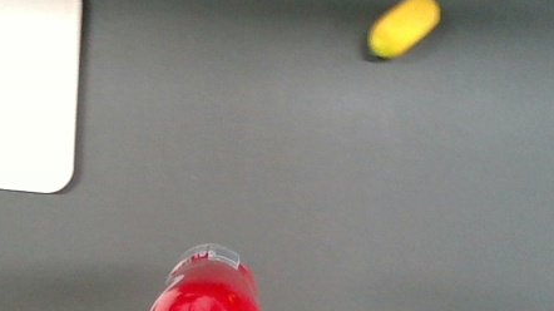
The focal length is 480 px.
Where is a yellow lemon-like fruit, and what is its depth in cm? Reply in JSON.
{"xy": [412, 16], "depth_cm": 53.6}
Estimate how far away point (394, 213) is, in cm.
61.5
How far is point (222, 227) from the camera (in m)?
0.623
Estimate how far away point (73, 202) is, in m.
0.624
